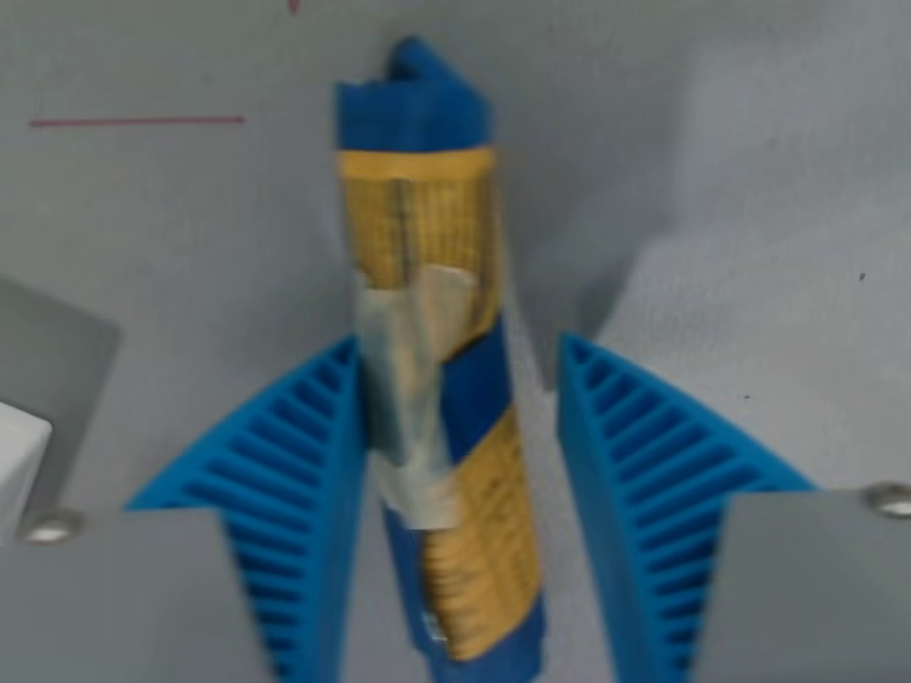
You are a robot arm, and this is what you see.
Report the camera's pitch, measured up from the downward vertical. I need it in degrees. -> 24 deg.
